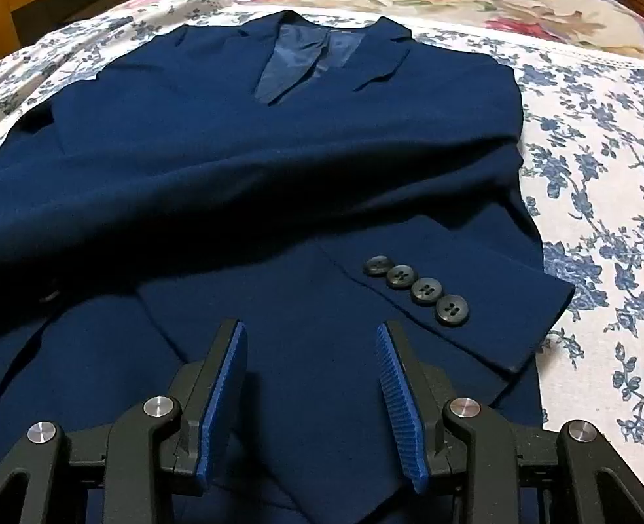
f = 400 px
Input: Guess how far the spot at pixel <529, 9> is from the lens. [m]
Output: 0.635 meters from the camera.
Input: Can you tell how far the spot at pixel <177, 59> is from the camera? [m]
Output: I'd say 0.394 meters.
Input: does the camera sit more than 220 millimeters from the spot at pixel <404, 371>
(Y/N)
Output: N.
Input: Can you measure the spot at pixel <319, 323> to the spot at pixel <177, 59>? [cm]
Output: About 37.3 centimeters, straight-line.
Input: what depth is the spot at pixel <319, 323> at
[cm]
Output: Depth: 16.7 centimeters.
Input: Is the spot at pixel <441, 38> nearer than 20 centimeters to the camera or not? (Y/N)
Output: N.
